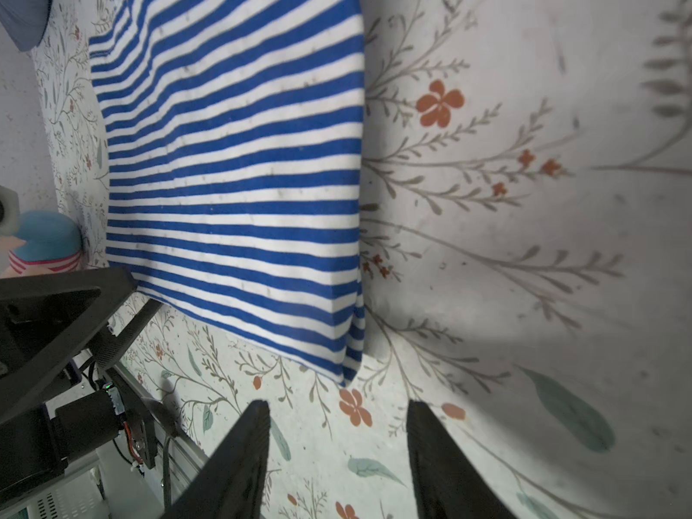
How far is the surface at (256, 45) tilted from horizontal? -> around 11 deg
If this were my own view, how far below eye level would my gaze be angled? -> around 52 deg
